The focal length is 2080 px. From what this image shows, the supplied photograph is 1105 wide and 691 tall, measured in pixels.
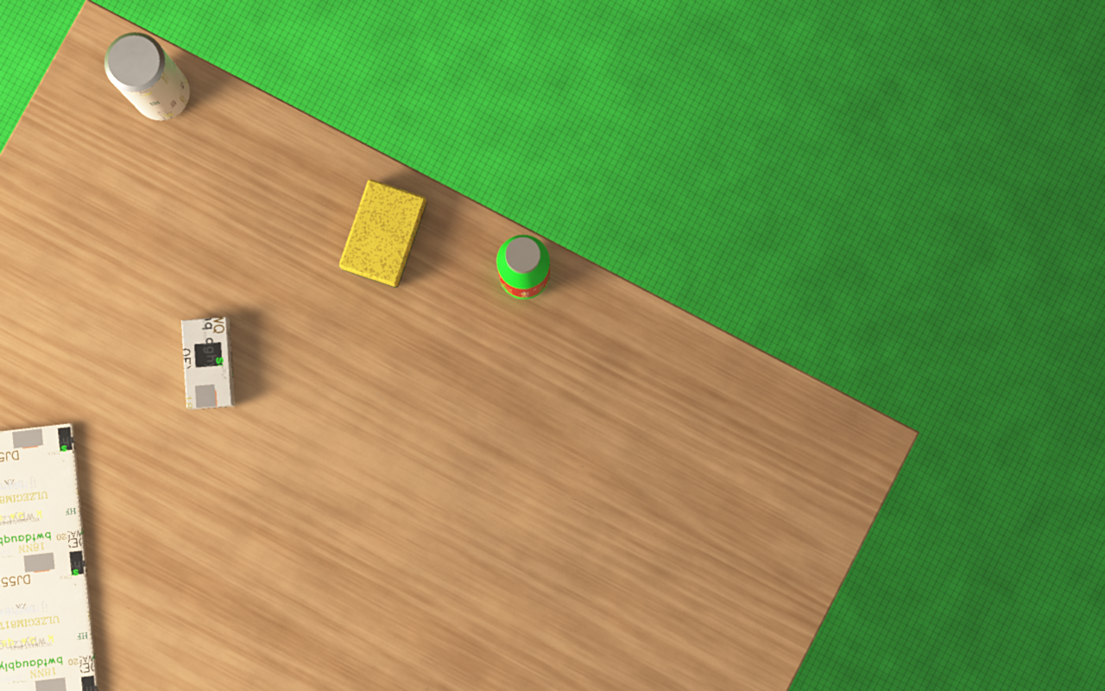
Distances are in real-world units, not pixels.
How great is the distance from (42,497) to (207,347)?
0.203 meters

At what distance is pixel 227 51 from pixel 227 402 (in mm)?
918

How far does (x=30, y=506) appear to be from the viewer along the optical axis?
1.899 meters

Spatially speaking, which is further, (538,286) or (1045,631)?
(1045,631)

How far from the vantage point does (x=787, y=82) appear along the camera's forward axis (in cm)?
269.3

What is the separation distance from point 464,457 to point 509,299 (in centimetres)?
15.2

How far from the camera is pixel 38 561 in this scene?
189.5 cm

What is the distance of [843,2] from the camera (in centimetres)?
270.3

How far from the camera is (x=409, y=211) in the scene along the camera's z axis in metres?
1.909

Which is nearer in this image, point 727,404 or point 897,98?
point 727,404

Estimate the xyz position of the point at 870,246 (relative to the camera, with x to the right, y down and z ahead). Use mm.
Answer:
(409, -127, 2674)

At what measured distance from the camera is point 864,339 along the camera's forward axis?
8.738ft

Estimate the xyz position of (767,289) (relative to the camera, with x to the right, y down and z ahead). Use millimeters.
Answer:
(276, -72, 2669)

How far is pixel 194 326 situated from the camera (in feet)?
6.243

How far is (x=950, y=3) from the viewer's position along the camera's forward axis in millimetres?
2703

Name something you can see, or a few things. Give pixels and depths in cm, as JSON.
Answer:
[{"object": "box", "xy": [208, 363], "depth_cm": 190.0}, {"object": "sponge", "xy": [382, 233], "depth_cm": 190.7}]

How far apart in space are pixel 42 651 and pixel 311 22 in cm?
108.1
